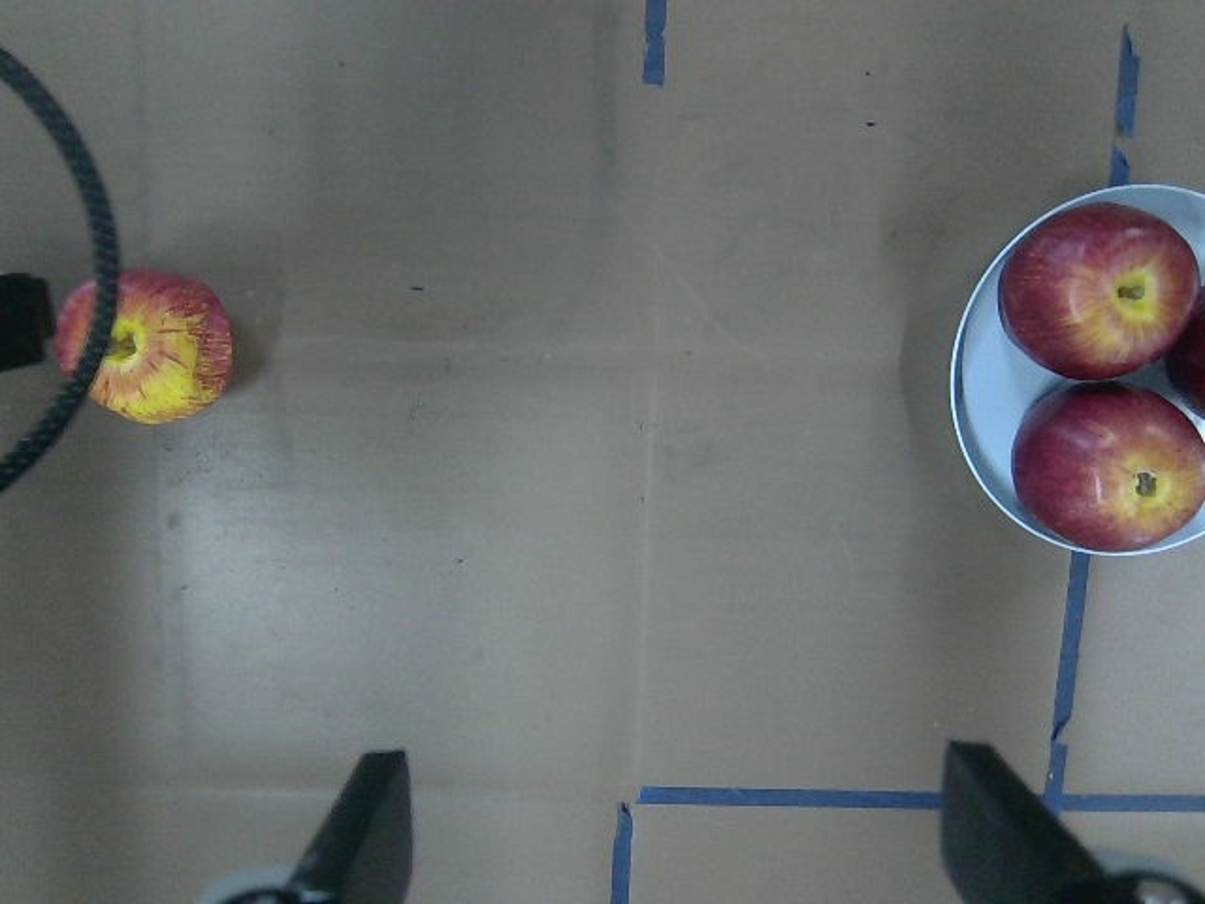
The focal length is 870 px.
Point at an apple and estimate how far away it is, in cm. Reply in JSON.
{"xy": [1098, 287], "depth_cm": 37.1}
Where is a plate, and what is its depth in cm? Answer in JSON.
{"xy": [998, 381], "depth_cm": 43.8}
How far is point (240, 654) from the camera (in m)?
0.458
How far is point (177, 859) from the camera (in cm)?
47.3
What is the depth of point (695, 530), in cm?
45.3
